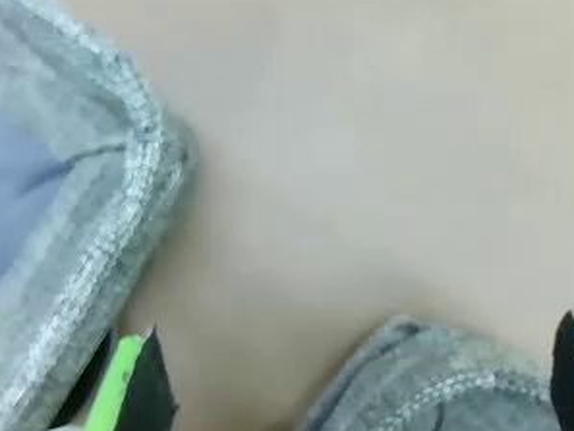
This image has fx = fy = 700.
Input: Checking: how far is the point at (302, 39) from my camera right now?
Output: 253 millimetres
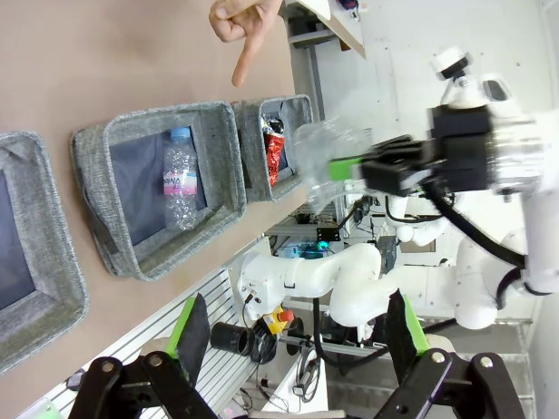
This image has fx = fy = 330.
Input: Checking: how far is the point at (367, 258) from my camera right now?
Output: 846 millimetres
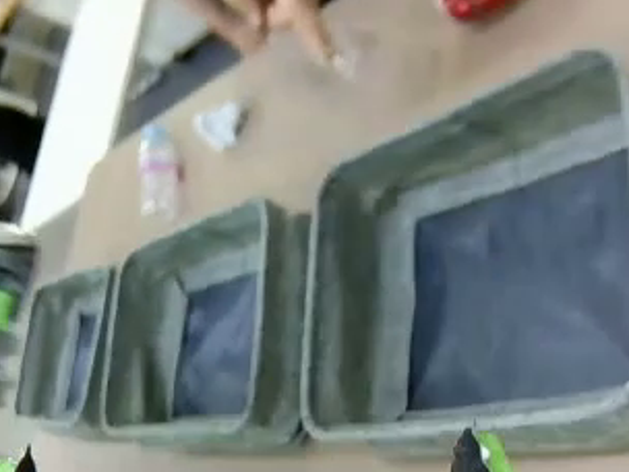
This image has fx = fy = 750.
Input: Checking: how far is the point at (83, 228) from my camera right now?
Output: 1291 millimetres
